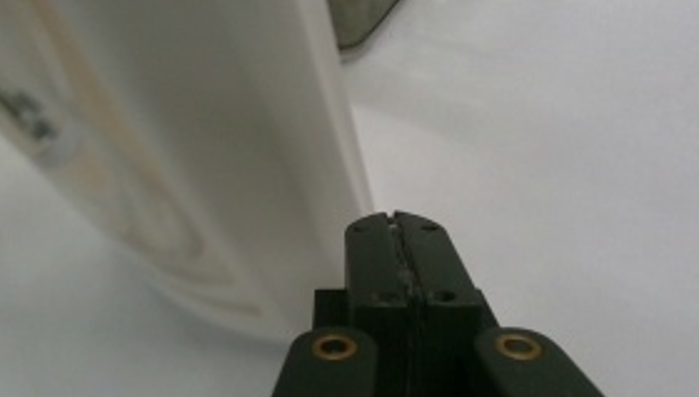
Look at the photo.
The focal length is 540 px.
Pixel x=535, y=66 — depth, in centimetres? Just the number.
19.6

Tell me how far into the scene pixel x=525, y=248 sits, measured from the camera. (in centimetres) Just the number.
15.8

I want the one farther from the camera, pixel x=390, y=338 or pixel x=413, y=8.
pixel x=413, y=8

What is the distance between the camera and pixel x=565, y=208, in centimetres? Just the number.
16.3

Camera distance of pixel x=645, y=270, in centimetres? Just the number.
14.9

